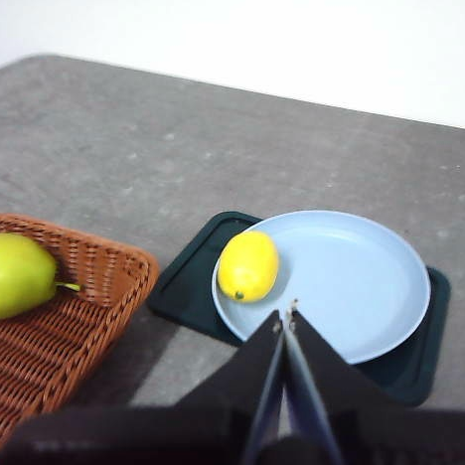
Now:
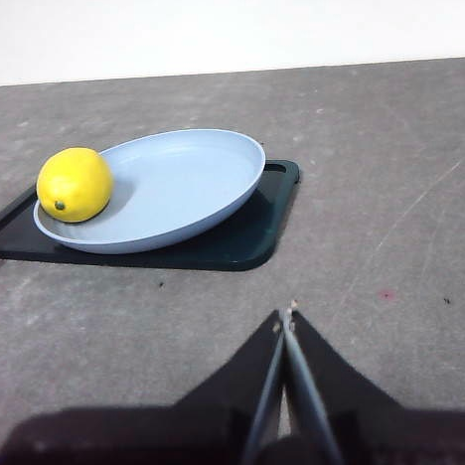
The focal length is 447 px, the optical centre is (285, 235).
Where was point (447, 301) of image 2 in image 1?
out of view
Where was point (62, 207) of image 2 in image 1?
[240, 297]
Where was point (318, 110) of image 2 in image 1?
[461, 197]
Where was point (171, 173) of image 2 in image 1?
[325, 258]
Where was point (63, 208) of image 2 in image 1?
[241, 297]
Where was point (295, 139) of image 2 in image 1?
[439, 234]
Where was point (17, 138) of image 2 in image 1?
[166, 157]
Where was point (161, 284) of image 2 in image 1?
hidden
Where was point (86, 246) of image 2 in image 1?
hidden
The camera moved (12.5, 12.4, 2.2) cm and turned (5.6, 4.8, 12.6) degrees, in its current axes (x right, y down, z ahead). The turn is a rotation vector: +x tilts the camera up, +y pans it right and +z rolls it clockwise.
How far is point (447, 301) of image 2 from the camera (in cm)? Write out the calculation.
In image 1: out of view, so can't triangulate
Depth by eye ≈ 28.1 cm
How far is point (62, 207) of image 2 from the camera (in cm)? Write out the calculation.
In image 1: (240, 297)
Lens distortion: small
Corrected for the turn = (240, 297) rotated by (-5.6, -4.8, -12.6) degrees = (221, 356)
Disparity in x = 221 - 62 = 159 px
Pixels from centre = 221 - 285 = -64 px
Depth = (focal length · move right - pixels from centre · move ahead) / disparity = (447 · 12.5 - (-64) · 2.2) / 159 = (5587.5 - (-140.8)) / 159 = 5728.3 / 159 = 36.0 cm
